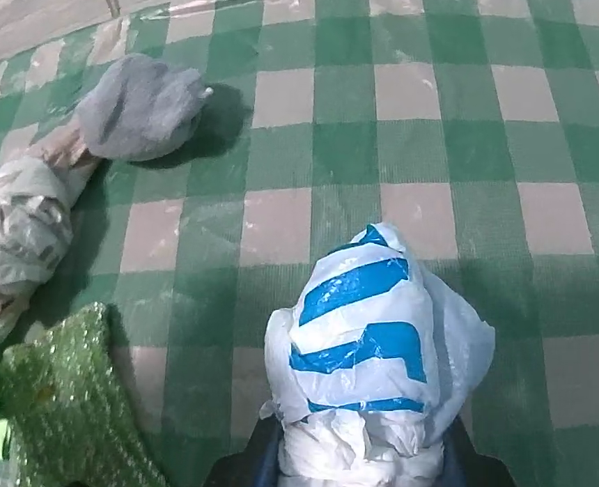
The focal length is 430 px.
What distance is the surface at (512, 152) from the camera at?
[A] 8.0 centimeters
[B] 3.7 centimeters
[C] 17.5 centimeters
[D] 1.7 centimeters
C
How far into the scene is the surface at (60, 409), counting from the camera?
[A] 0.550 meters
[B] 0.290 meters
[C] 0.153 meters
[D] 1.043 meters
C
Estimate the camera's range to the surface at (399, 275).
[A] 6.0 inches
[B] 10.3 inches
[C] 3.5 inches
C
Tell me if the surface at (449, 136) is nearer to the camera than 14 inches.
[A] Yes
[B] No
A
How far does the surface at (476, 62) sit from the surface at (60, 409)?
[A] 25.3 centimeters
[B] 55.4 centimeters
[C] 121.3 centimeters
A
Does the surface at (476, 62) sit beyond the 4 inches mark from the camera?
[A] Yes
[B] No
A
